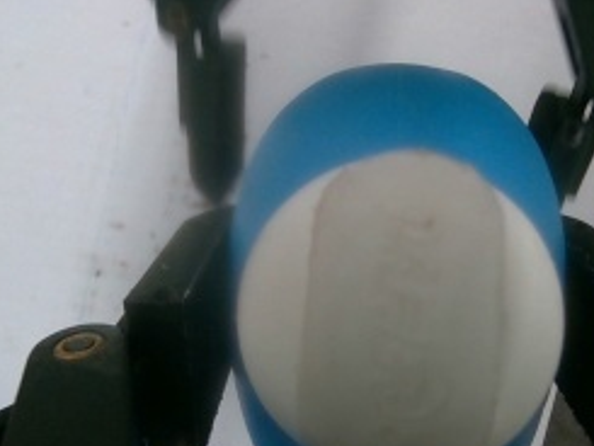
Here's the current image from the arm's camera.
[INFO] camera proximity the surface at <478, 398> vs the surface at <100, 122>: the surface at <478, 398>
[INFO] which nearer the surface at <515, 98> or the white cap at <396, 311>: the white cap at <396, 311>
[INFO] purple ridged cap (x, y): no purple ridged cap in view
